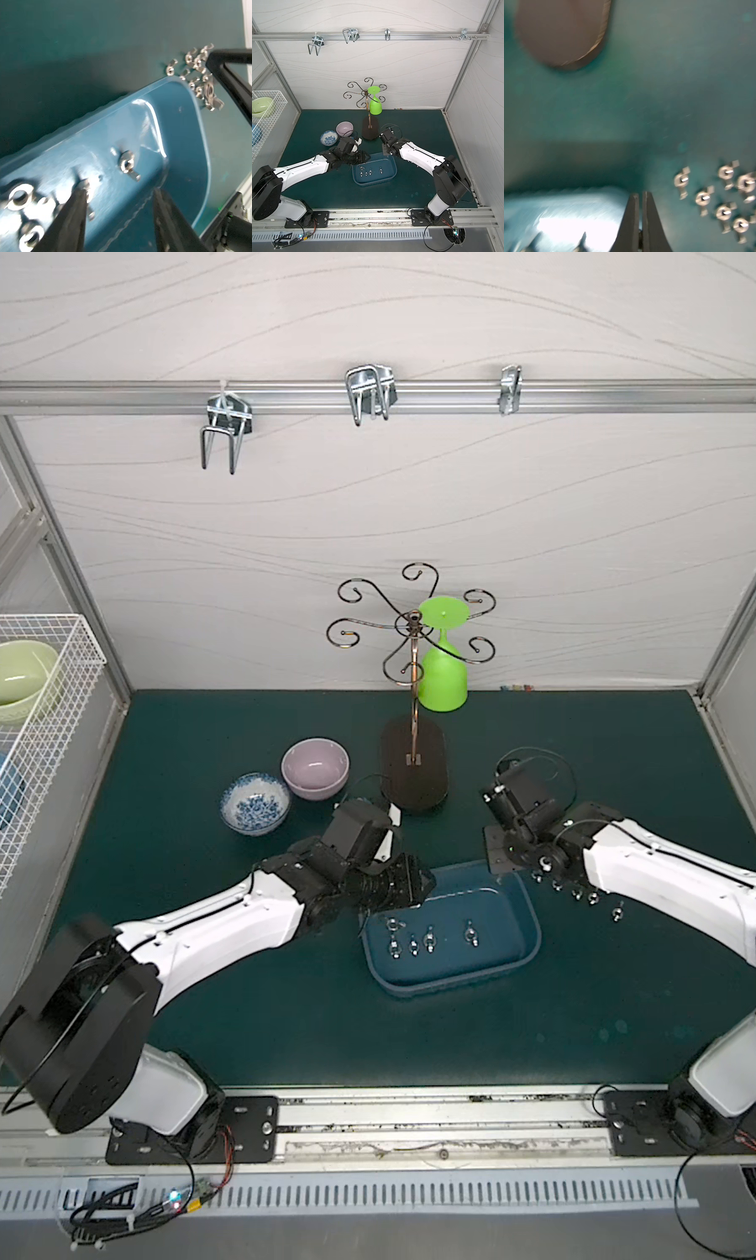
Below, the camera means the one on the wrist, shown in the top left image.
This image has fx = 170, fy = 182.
TCP lateral offset to the storage box at 183,123 ... 8.1 centimetres right
the wing nut at 127,166 approach depth from the jaw tips ... 9.8 centimetres
